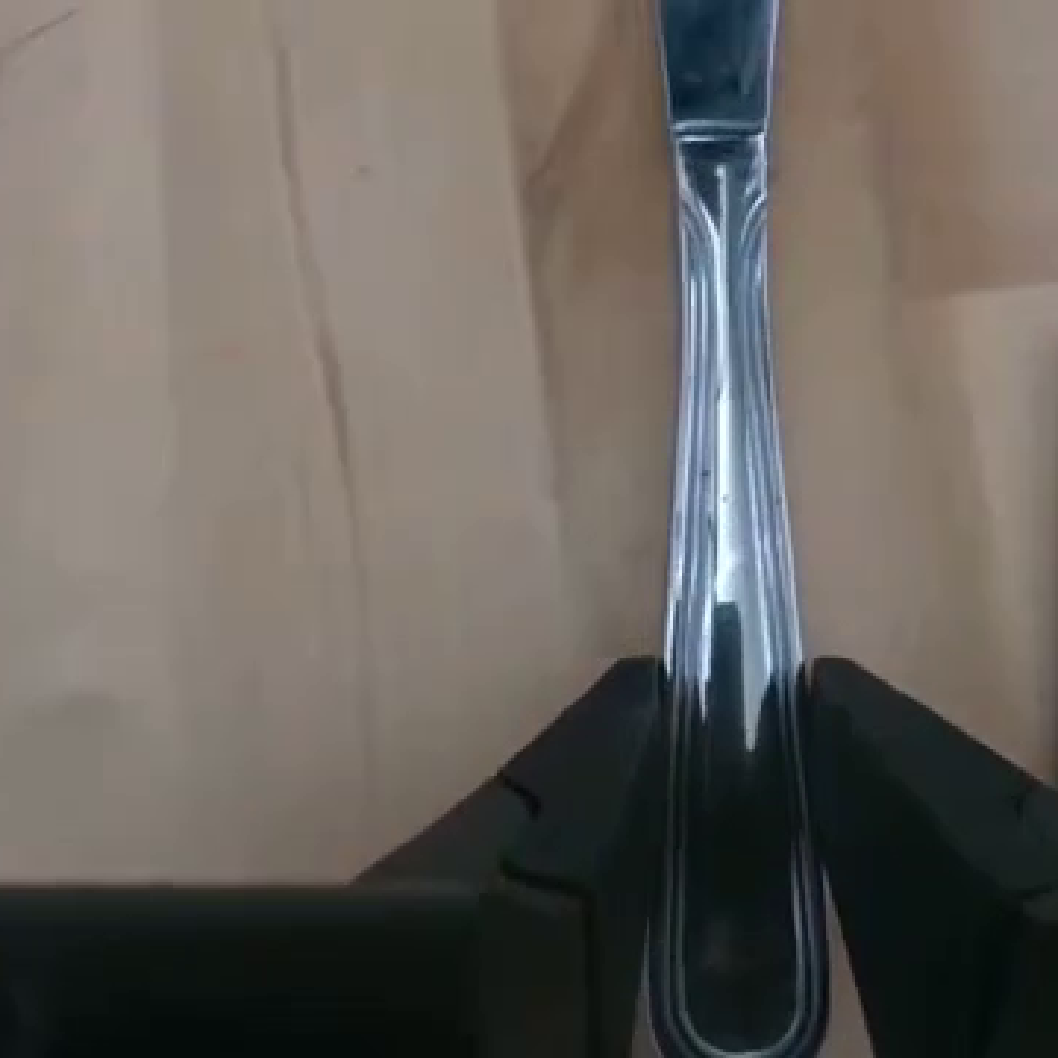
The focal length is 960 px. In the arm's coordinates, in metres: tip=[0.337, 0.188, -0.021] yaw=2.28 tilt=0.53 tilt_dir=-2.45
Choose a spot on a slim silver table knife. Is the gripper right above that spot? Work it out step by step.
Slim silver table knife: pixel (736, 936)
Spot straight below the gripper: (750, 695)
Error right in the image ≈ -0.003 m
Error up in the image ≈ -0.024 m
Image right, in the arm's axes = (cos(yaw), sin(yaw)) = (cos(2.28), sin(2.28)) = (-0.651, 0.759)
Image up, in the arm's axes = (-sin(yaw), cos(yaw)) = (-0.759, -0.651)
Move = error right × image right + error up × image up = -0.003 × (-0.651, 0.759) + (-0.024) × (-0.759, -0.651) = (0.020, 0.013) m
New position = tip + move = (0.337, 0.188) + (0.020, 0.013) = (0.357, 0.201) m
Length of the move = √(0.020² + 0.013²) = 0.024 m
Lined up (within 0.02 m)? 0.024 ≥ 0.02, so no
